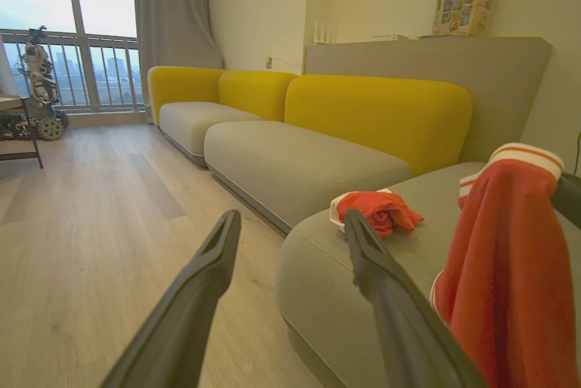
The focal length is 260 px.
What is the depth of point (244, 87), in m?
2.296
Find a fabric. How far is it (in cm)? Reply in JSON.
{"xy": [172, 20], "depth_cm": 295.1}
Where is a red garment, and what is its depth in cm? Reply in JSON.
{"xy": [383, 206], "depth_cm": 47.6}
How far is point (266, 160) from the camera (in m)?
1.130
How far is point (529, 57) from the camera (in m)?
1.042
